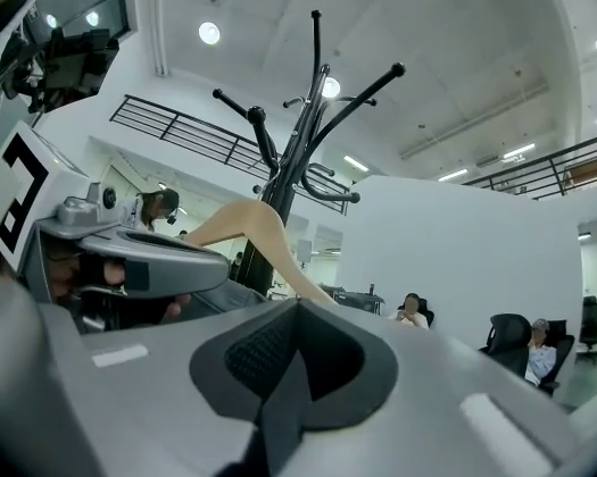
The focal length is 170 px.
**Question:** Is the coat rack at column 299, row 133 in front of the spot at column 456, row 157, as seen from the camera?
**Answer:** yes

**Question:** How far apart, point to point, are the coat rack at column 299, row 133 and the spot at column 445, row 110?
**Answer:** Somewhere around 557.3 cm.

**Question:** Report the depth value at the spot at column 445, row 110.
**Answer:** It's roughly 283.2 cm from the lens.

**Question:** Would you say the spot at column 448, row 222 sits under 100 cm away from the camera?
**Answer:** no

